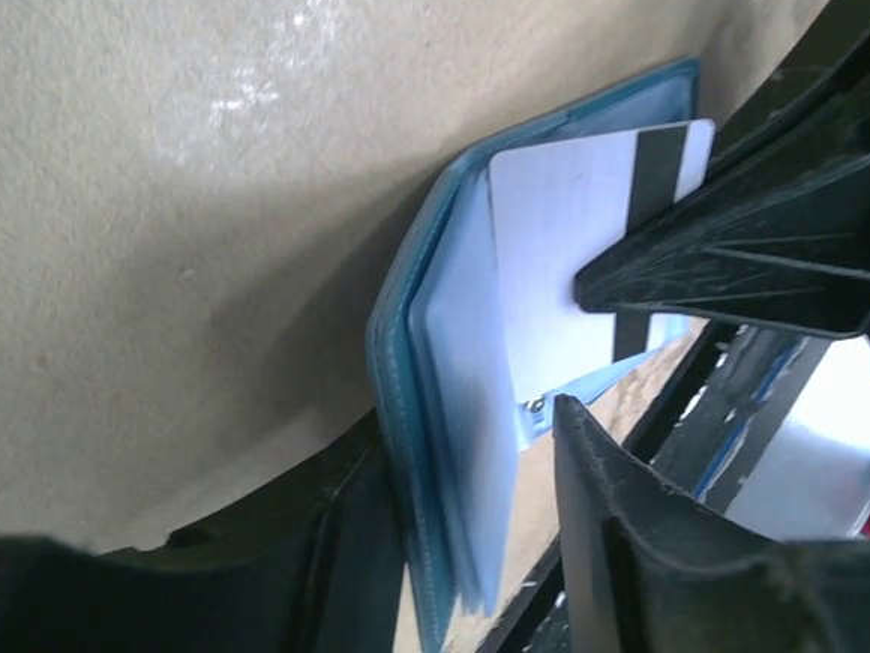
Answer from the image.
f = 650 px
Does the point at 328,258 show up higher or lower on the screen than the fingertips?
higher
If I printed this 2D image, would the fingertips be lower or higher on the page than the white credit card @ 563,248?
lower
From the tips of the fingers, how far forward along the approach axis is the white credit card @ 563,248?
0.042 meters
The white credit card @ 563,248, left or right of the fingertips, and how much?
right: 0.020 meters
